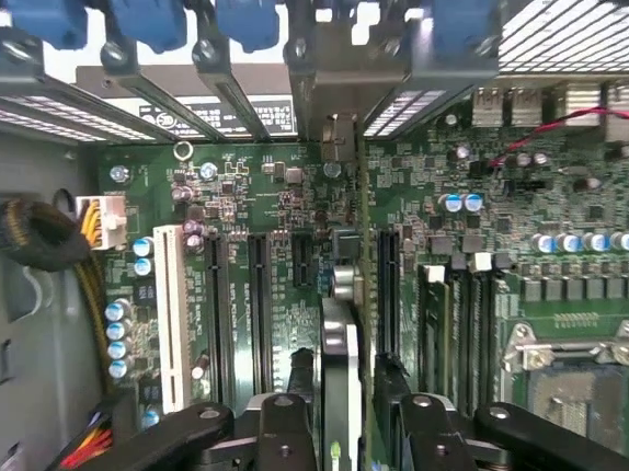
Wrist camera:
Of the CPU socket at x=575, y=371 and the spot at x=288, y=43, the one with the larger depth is the CPU socket at x=575, y=371.
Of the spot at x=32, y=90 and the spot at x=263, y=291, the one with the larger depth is the spot at x=263, y=291.
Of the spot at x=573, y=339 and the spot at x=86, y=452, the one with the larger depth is the spot at x=573, y=339.
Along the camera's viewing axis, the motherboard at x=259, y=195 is 20.5 cm out.
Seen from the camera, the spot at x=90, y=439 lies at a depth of 18.0 cm.
